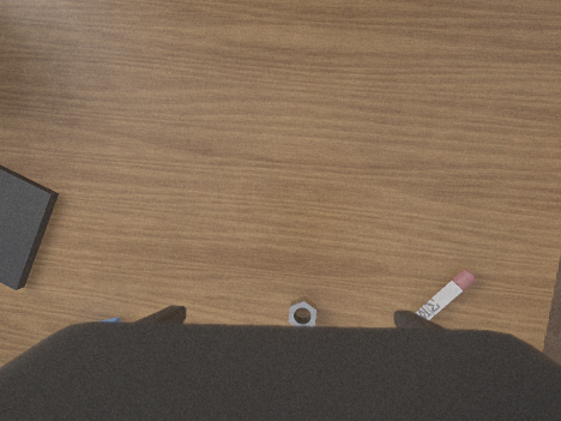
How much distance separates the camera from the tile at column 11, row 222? About 213 mm.
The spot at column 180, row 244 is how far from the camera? About 209 mm.
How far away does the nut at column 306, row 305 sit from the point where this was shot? About 196 mm.
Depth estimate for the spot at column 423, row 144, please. About 186 mm.
